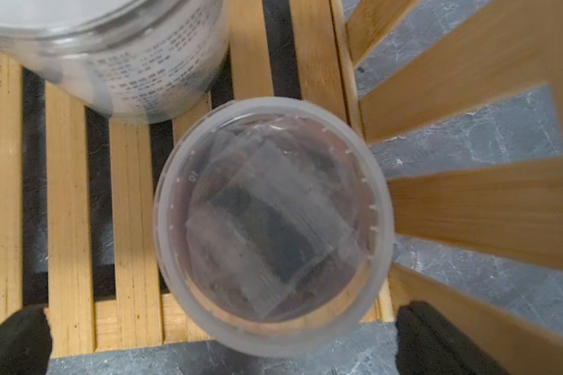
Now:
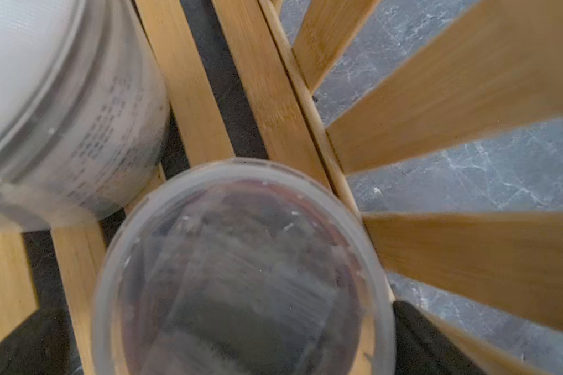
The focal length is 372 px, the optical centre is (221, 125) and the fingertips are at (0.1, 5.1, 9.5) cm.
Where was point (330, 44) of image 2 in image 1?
[382, 20]
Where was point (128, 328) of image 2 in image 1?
[187, 188]
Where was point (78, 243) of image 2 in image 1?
[129, 138]
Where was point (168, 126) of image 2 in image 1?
[223, 63]
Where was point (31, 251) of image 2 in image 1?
[90, 137]
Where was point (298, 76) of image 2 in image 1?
[345, 48]
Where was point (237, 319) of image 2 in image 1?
[269, 217]
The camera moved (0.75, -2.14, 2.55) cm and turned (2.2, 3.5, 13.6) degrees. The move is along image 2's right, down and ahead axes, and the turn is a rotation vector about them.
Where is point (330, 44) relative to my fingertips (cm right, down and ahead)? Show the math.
Same point in image 1: (382, 20)
Lens distortion: small
With the camera's turn undone = (382, 20) rotated by (-2.2, -3.5, -13.6) degrees = (328, 6)
Shift in y = 6 - 44 = -38 px
Pixels from centre = 6 - 125 = -119 px
Depth = (focal length · move down - pixels from centre · move ahead) / shift = (372 · (-2.14) - (-119) · 2.55) / (-38) = (-796.08 - (-303.45)) / (-38) = -492.63 / (-38) = 13.0 cm
Right of the camera ≈ 3.8 cm
Down from the camera ≈ -2.6 cm
Offset = (right, down, depth) - fingertips = (3.8, -2.6, 13.0) - (0.1, 5.1, 9.5) = (3.7, -7.7, 3.5) cm
Would the fingertips close on that exact spot? no
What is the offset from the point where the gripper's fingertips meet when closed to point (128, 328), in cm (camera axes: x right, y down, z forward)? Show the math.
Same point in image 1: (187, 188)
Lens distortion: small
With the camera's turn undone = (187, 188) rotated by (-2.2, -3.5, -13.6) degrees = (182, 212)
Shift in y = 212 - 328 = -116 px
Pixels from centre = 212 - 125 = 87 px
Depth = (focal length · move down - pixels from centre · move ahead) / shift = (372 · (-2.14) - 87 · 2.55) / (-116) = (-796.08 - 221.85) / (-116) = -1017.93 / (-116) = 8.8 cm
Right of the camera ≈ -2.2 cm
Down from the camera ≈ 4.5 cm
Offset = (right, down, depth) - fingertips = (-2.2, 4.5, 8.8) - (0.1, 5.1, 9.5) = (-2.3, -0.6, -0.7) cm
Would the fingertips close on that exact spot? maybe
